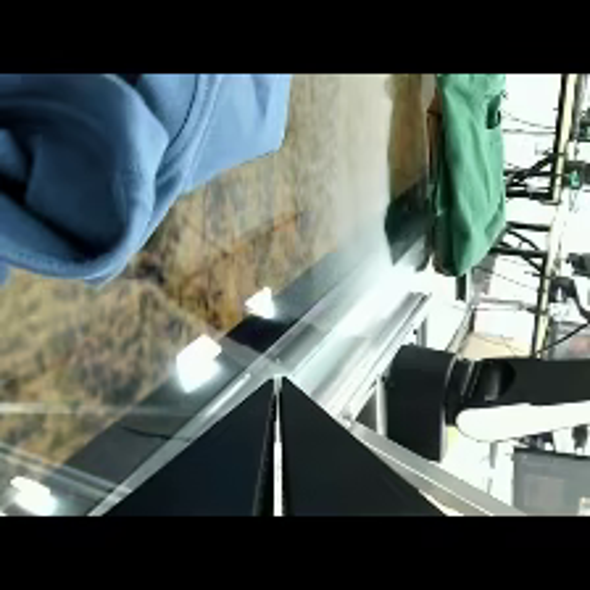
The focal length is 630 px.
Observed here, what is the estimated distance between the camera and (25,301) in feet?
0.985

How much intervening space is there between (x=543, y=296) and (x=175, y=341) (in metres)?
2.632

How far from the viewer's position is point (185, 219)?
403 mm

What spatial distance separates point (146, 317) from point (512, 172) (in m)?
2.610

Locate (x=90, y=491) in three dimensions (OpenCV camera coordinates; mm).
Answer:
(-107, 109, 368)

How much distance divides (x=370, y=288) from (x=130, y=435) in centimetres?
41.5

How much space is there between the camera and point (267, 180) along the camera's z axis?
485 mm

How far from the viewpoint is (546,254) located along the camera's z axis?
267.0 centimetres

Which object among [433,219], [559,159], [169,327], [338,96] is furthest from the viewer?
[559,159]

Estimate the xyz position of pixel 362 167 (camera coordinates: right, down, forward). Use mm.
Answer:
(90, -143, 655)

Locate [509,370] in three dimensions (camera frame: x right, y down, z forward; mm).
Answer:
(276, 76, 742)

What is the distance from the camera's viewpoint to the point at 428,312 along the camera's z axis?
925 millimetres

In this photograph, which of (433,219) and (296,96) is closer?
(296,96)

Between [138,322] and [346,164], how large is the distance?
0.318 m

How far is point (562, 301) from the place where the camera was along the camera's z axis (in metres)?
2.746

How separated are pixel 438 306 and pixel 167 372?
707 millimetres

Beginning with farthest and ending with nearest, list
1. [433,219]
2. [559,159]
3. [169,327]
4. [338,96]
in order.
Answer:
[559,159], [433,219], [338,96], [169,327]

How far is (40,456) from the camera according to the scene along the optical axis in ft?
1.079

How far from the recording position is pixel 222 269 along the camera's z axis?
0.453 meters

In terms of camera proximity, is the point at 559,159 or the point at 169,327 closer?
the point at 169,327

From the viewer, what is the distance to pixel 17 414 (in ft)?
1.018

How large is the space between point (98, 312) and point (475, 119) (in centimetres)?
64.3

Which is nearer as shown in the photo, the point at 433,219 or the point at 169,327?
the point at 169,327
